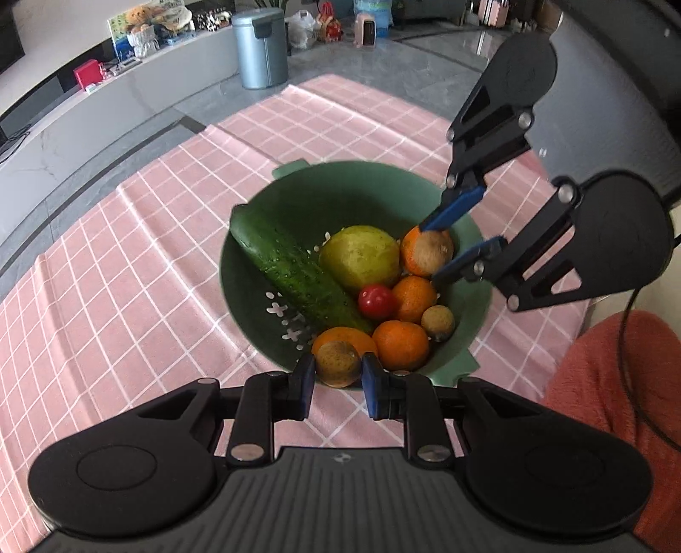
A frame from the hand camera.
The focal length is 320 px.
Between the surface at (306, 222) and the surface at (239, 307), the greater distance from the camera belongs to the surface at (306, 222).
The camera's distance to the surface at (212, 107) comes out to 122 cm.
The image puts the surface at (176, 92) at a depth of 120 cm.
